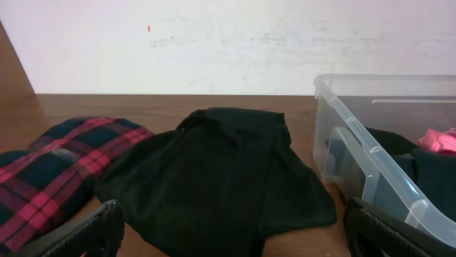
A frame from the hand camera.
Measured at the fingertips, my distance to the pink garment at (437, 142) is 32.8 cm.
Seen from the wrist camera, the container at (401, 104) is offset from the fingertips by 26.9 cm to the right.
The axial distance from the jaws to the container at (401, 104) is 26.9 cm.
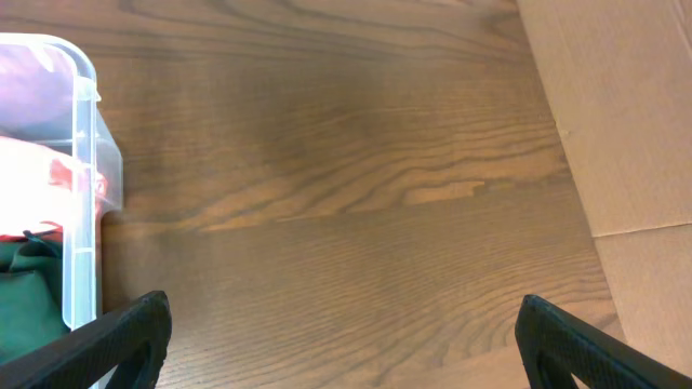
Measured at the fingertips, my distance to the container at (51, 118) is 32.9 cm.
